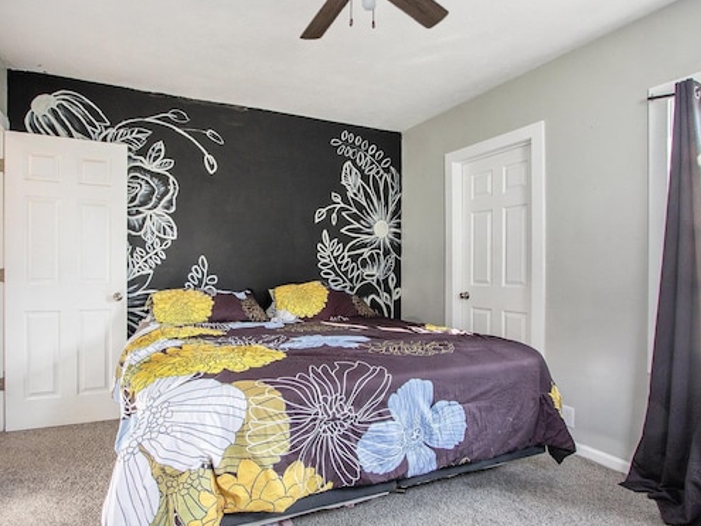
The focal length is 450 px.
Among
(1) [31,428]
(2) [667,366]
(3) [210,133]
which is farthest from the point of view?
(3) [210,133]

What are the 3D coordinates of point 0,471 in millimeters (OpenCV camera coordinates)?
(-1833, 1091, 2176)

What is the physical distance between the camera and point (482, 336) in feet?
8.44

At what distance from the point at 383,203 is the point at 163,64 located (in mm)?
2226

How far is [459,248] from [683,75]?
1.77 m

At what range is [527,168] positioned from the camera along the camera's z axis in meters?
3.18

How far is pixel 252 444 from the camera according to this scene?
151 cm

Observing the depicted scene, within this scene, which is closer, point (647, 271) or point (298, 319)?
point (647, 271)

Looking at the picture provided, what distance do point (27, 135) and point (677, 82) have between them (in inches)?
148

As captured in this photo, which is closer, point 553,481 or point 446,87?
point 553,481

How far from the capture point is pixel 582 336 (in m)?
2.75

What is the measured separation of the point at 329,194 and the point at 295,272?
2.58ft

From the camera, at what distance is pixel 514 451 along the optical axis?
2.17 meters

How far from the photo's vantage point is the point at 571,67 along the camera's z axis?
9.38 ft

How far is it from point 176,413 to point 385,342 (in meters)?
1.12

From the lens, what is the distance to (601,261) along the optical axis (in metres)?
2.66

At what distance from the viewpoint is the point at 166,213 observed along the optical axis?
3.38 meters

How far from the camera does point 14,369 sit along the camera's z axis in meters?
2.77

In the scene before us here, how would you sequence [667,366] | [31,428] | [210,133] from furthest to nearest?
[210,133] → [31,428] → [667,366]

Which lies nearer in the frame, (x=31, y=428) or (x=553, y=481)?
(x=553, y=481)

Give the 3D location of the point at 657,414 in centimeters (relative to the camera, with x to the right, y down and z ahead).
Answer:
(144, 72, 221)

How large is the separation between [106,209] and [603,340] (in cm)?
331

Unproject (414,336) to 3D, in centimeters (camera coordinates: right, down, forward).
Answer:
(34, 40, 245)
